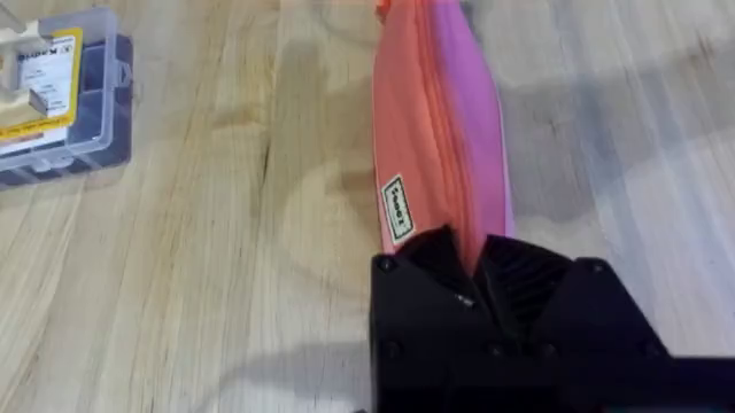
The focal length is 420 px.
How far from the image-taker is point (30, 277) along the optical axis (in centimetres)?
29.1

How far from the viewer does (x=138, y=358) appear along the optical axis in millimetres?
263

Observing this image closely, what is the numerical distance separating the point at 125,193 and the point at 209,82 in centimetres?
11.1

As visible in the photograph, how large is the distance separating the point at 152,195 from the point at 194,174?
3.4 centimetres

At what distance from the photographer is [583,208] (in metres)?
0.28

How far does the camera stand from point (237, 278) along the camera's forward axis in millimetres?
279

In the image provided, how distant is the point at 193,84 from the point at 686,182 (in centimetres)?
37.4

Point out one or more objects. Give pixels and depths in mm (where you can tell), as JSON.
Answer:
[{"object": "bag", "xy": [442, 126]}, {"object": "box", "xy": [57, 93], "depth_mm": 303}]

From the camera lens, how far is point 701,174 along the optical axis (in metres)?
0.28

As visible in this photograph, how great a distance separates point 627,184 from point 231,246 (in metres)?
0.27

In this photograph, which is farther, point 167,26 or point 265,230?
point 167,26

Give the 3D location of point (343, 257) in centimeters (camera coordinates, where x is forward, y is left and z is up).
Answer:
(27.9, 1.3, -3.1)

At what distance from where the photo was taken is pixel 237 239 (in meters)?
0.29

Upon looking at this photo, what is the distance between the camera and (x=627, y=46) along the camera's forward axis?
0.33 metres

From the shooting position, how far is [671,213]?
0.27m

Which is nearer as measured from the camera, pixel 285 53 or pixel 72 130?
pixel 72 130

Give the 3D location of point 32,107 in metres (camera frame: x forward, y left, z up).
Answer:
(0.288, 0.228, 0.071)

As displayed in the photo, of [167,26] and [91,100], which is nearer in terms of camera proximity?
[91,100]
